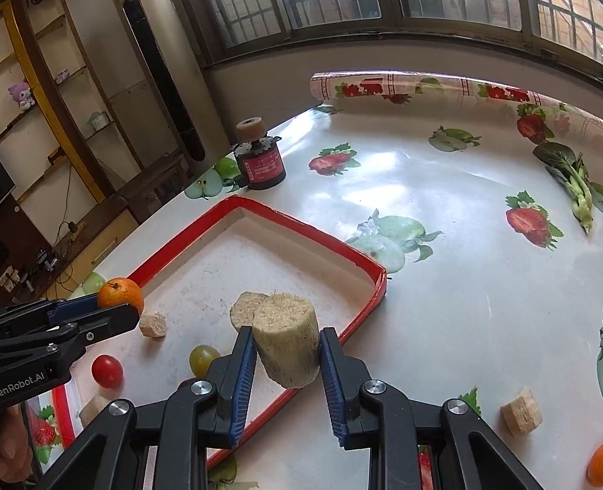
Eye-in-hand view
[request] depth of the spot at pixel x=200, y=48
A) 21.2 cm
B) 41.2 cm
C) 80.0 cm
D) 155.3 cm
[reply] D
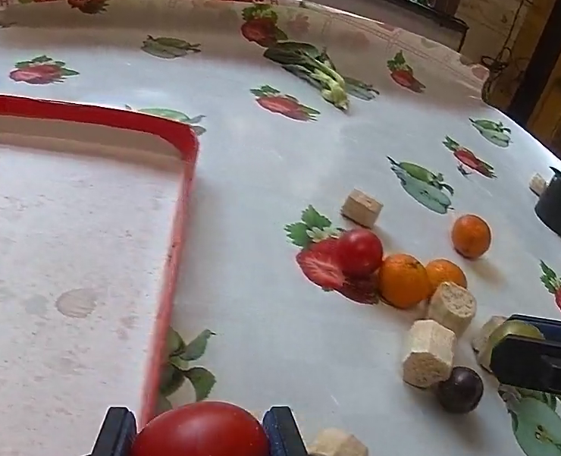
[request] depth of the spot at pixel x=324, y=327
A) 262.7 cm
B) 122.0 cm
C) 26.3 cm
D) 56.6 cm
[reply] C
